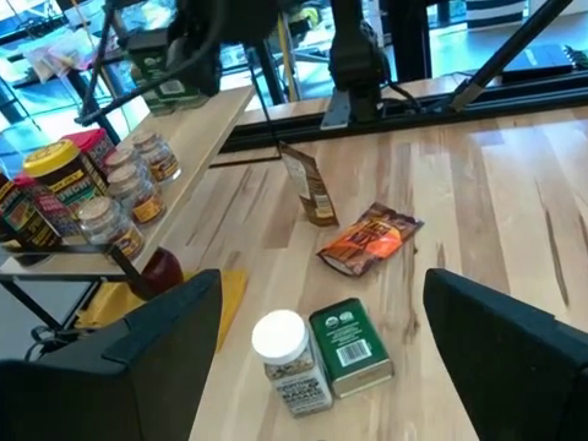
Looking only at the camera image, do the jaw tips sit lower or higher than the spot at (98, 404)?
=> higher
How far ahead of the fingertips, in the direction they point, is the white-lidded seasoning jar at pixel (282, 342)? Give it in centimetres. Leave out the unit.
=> 16.7
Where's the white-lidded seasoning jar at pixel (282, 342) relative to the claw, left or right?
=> left
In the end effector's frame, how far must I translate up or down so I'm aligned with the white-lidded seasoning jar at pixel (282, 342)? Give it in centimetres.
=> down by 14.0
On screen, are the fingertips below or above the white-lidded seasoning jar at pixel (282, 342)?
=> above
